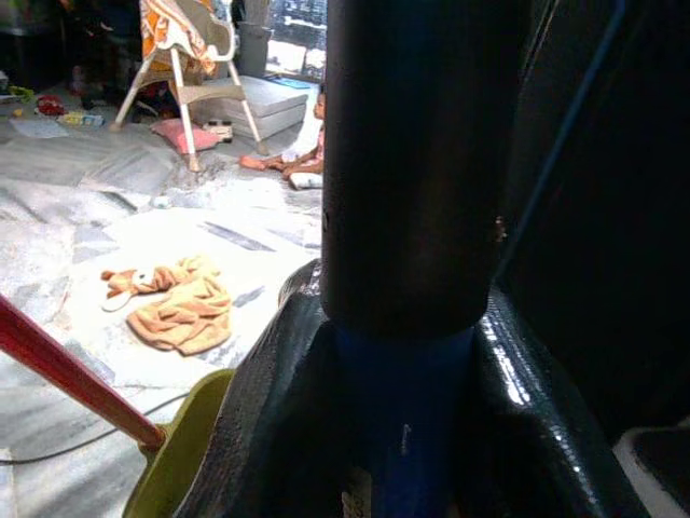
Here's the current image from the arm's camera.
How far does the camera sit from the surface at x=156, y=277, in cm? It's about 127 centimeters away.
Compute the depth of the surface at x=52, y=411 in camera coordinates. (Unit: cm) The camera is 91 centimeters from the surface at x=52, y=411.
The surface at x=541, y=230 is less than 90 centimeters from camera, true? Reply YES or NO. YES
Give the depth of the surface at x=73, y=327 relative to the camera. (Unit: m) Roughly 1.11 meters.
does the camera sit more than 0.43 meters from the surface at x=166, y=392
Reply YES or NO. YES
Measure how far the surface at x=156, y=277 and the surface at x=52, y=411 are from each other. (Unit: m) Just about 0.45 meters.
